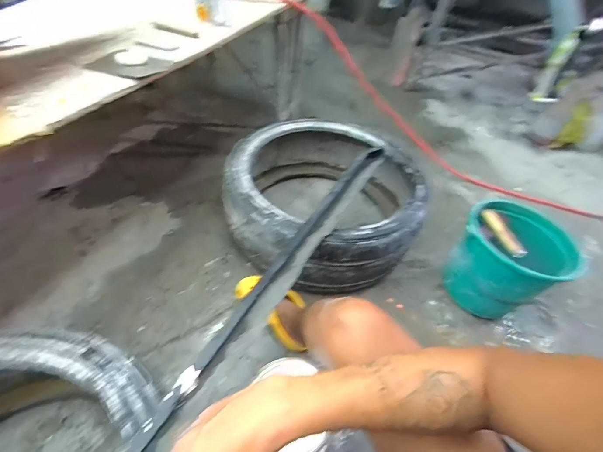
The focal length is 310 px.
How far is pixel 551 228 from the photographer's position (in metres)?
0.882

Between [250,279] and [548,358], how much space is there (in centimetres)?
69.4

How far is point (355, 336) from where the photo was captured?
360 millimetres

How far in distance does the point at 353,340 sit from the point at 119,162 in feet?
3.863

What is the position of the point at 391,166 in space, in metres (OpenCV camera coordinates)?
(0.316, -0.210, 1.089)

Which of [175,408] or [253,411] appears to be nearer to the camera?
[253,411]

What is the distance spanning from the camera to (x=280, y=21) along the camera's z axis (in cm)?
104.2

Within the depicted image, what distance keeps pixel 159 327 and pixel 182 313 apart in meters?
0.068

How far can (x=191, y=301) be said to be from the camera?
84.4cm

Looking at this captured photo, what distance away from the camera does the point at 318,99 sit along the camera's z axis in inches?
72.61

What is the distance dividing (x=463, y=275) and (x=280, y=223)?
21.36 inches

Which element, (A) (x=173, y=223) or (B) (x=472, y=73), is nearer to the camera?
(A) (x=173, y=223)

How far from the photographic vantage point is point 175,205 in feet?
3.761

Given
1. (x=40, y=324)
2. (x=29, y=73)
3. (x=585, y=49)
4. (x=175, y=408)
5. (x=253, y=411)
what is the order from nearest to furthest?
(x=253, y=411) < (x=175, y=408) < (x=29, y=73) < (x=40, y=324) < (x=585, y=49)

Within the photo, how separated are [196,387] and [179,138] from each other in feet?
4.080

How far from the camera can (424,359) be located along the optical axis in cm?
31.4

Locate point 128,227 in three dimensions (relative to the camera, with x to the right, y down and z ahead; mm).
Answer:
(-567, 6, 1013)

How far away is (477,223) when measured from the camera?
0.836m

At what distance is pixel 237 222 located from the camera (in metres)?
0.883

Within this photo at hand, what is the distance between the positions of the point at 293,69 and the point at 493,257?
0.988 m

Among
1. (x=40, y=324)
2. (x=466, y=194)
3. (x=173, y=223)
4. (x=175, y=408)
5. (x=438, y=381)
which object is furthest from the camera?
(x=466, y=194)

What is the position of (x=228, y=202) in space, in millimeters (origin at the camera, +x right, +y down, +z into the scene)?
(-210, -68, 889)

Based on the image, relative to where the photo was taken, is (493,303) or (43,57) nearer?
(43,57)
